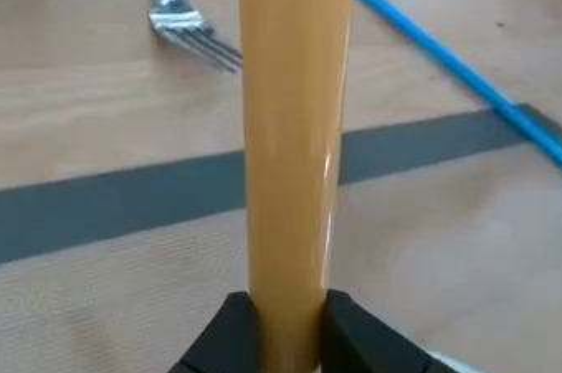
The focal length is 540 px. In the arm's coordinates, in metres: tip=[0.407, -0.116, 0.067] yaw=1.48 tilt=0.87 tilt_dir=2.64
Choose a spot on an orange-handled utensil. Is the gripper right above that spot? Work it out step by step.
Orange-handled utensil: pixel (291, 131)
Where the gripper would land: (283, 311)
Offset right in the image ≈ -0.018 m
Offset up in the image ≈ 0.017 m
Image right, in the arm's axes = (cos(yaw), sin(yaw)) = (cos(1.48), sin(1.48)) = (0.091, 0.996)
Image up, in the arm's axes = (-sin(yaw), cos(yaw)) = (-0.996, 0.091)
Move = offset right × image right + offset up × image up = -0.018 × (0.091, 0.996) + 0.017 × (-0.996, 0.091) = (-0.019, -0.016) m
New position = tip + move = (0.407, -0.116) + (-0.019, -0.016) = (0.388, -0.132) m
Length of the move = √((-0.019)² + (-0.016)²) = 0.025 m
Lined up (within 0.02 m)? 0.025 ≥ 0.02, so no
